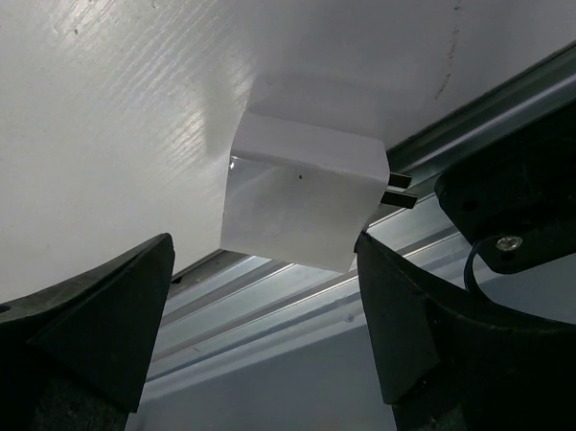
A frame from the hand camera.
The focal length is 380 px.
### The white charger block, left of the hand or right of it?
right

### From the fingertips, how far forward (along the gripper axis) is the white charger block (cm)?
0.7 cm

